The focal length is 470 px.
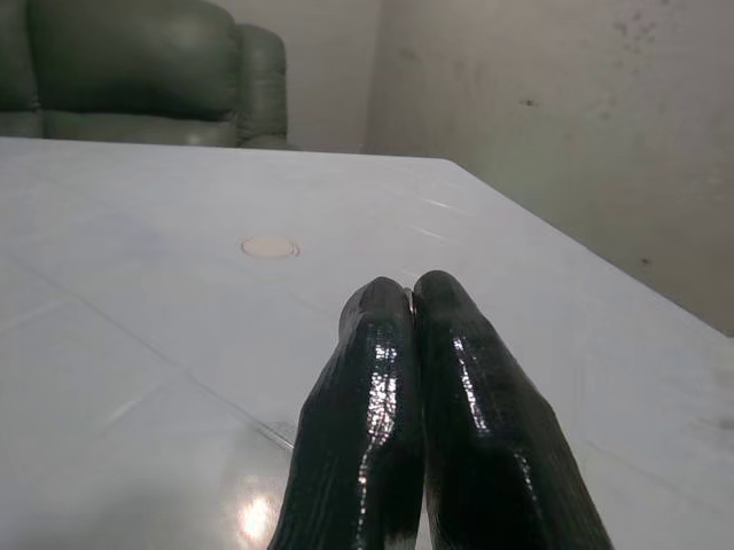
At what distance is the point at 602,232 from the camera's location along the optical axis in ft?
2.794

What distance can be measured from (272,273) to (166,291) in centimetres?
8.4

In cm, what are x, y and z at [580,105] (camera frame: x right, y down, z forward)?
(41.5, -30.9, 89.6)

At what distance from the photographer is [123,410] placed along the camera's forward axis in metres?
0.234

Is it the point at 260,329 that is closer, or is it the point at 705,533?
the point at 705,533

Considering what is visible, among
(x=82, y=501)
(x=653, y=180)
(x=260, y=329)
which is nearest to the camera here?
(x=82, y=501)

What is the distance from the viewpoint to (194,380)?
26.0 cm

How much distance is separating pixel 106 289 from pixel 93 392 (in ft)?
0.370

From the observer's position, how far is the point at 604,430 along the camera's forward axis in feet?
0.875

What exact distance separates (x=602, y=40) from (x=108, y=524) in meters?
1.005

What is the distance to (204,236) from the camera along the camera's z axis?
437 millimetres

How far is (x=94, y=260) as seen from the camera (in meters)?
0.371

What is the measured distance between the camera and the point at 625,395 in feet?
0.980

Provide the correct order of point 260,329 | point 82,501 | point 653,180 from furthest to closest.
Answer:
point 653,180 → point 260,329 → point 82,501

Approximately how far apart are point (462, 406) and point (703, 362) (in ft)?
1.230

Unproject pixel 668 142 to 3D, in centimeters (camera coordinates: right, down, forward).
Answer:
(51.0, -20.8, 78.3)

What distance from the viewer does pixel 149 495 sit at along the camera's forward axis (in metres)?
0.195

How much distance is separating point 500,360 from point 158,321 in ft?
0.938

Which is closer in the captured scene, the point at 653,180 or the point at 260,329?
the point at 260,329

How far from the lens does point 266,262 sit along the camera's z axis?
1.322 ft

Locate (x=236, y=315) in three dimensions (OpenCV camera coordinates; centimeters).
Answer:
(-8.9, 3.4, 32.4)

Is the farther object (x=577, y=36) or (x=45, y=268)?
(x=577, y=36)

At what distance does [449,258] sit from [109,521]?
352 millimetres
